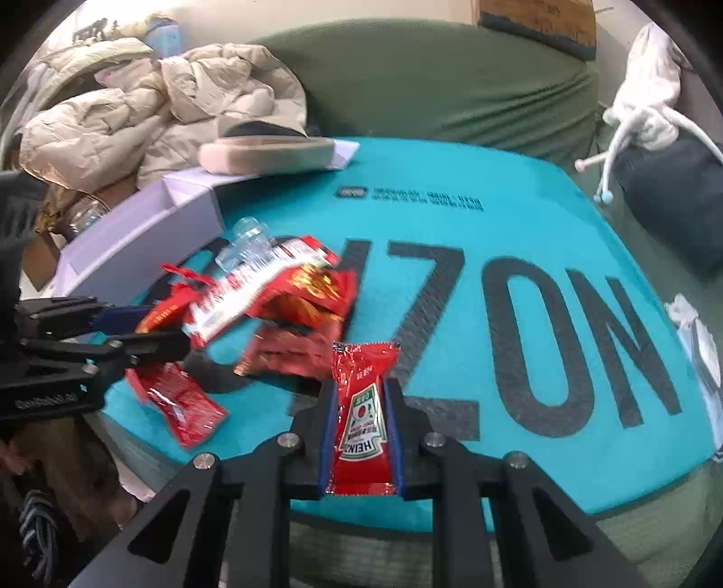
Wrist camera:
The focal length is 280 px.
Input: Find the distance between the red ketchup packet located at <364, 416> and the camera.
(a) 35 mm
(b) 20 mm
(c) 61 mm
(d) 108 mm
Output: d
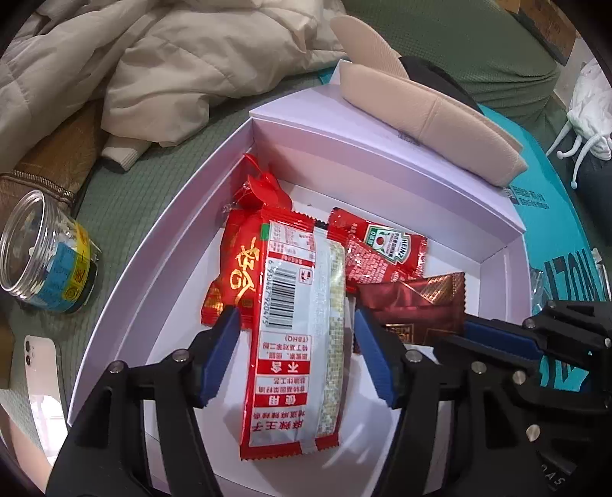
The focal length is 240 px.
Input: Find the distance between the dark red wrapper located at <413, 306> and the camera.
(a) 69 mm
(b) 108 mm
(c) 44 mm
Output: b
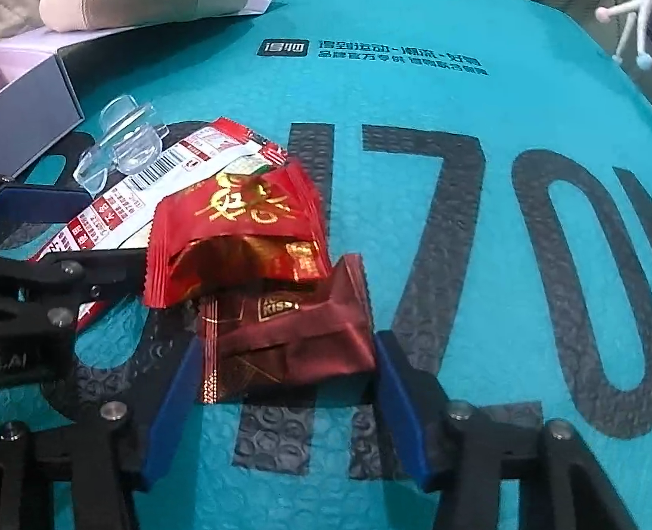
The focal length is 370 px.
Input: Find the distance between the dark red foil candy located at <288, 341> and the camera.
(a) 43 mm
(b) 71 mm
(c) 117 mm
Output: c
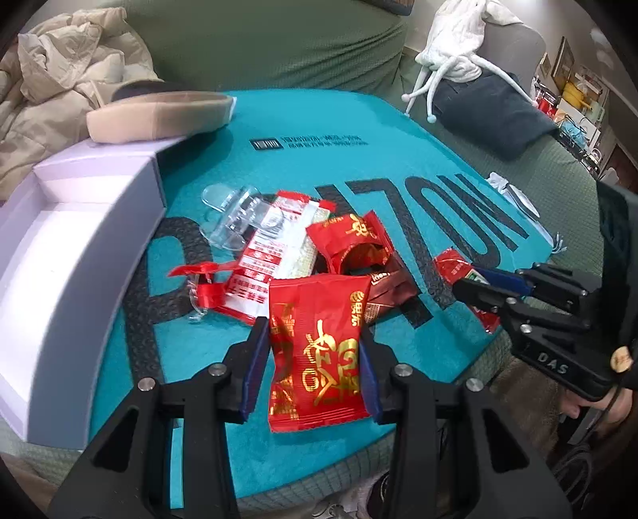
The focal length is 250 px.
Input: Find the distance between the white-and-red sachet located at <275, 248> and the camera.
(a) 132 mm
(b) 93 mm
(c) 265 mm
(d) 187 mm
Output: d
